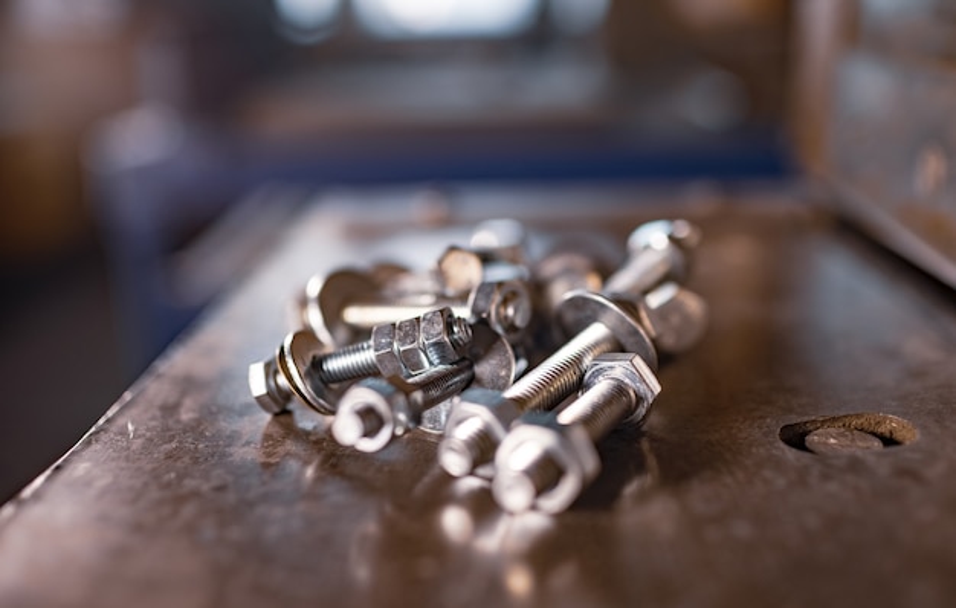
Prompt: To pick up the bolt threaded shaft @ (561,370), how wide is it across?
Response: 0.7 centimetres.

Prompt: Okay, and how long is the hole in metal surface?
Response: 2.2 centimetres.

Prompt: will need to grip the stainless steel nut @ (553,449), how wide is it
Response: 1.4 centimetres.

